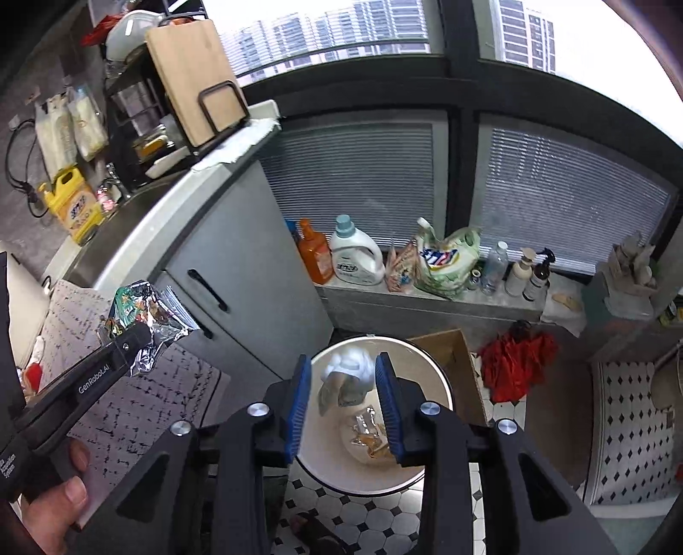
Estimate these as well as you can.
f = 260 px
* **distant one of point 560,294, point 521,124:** point 560,294
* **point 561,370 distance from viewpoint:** 32.7 inches
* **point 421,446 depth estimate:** 2.5 inches
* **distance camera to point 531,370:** 29.8 inches
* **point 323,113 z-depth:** 20.5 inches
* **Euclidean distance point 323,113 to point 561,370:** 52.1 inches
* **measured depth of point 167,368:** 13.4 inches
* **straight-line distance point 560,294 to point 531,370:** 11.8 inches
